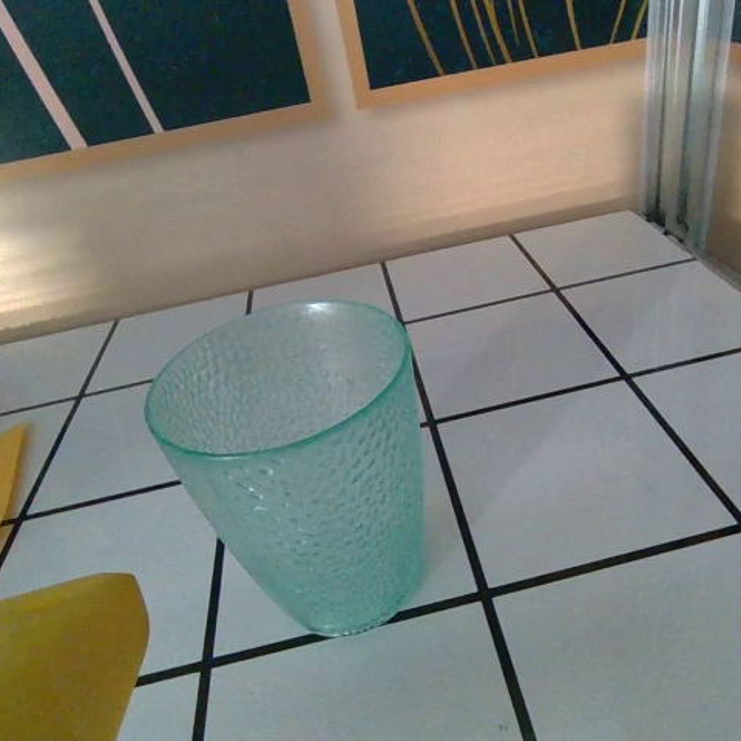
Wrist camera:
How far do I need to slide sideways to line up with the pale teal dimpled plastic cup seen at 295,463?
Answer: Around 1.3in to the left.
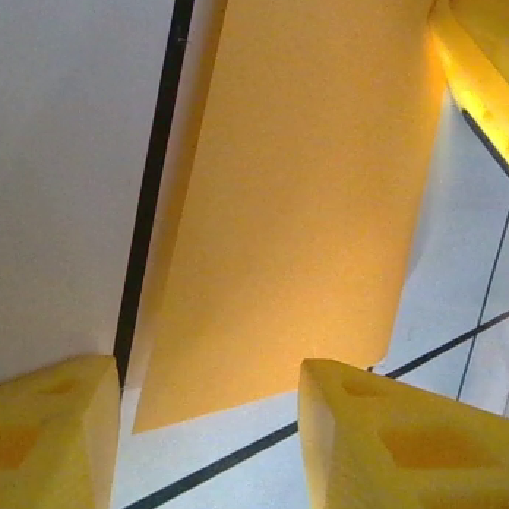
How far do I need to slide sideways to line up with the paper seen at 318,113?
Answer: Around 0.9in to the right.
